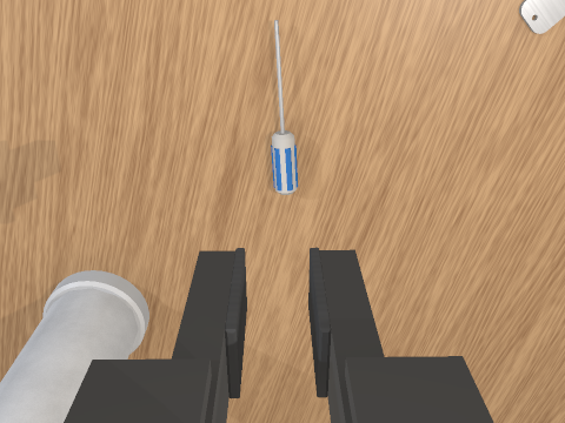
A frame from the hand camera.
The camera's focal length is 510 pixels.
(1) Pixel (x=472, y=336) further away than the screwdriver @ (x=283, y=141)? Answer yes or no.
Solution: yes
(2) At what distance from the camera does the key @ (x=543, y=13) appear? Round it. Spell it out.
Solution: thirty-six centimetres
(3) Distance of the screwdriver @ (x=283, y=141) relative to pixel (x=520, y=367)? Round it. Spell it out.
Solution: thirty-four centimetres
(4) pixel (x=520, y=367) vs pixel (x=184, y=194), which is further away
Solution: pixel (x=520, y=367)
(5) How much farther away does pixel (x=278, y=385) sit than pixel (x=64, y=240)? Round it. Spell it out.
Solution: seven centimetres
(6) Tell me how far it is between the key @ (x=543, y=13) and pixel (x=323, y=169). Round it. Spell it out.
Solution: nineteen centimetres
(7) Find the depth of pixel (x=323, y=169). Round it. Spell it out.
Solution: forty-two centimetres
